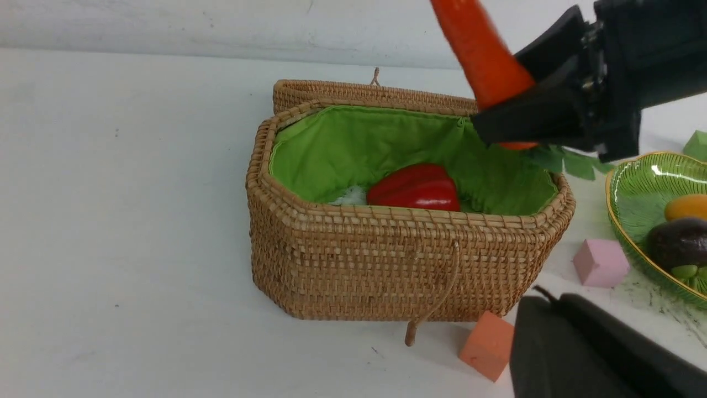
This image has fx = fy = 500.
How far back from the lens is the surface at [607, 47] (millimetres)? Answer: 264 millimetres
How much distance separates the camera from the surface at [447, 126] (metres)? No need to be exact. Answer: 0.47 metres
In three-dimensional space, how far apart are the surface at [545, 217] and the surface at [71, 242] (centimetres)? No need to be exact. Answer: 42 centimetres
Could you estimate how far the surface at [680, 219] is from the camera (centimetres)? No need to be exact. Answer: 51 centimetres
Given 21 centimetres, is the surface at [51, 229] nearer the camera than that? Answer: no
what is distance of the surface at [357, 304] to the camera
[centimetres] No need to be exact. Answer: 40 centimetres
